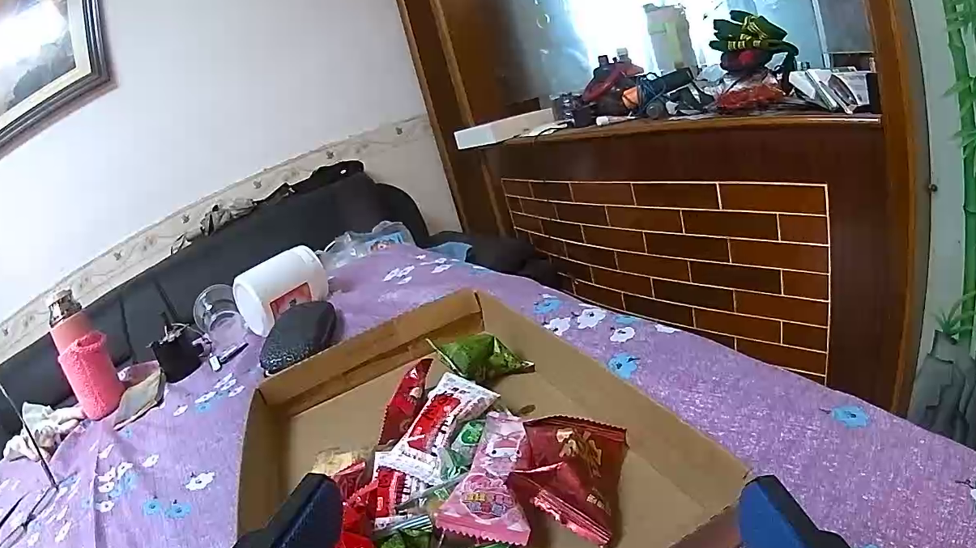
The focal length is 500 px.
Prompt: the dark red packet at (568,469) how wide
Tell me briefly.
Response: Approximately 4.9 cm.

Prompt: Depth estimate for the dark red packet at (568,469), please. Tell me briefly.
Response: Approximately 21.2 cm.

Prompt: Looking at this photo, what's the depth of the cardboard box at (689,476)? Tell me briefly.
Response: Roughly 21.3 cm.

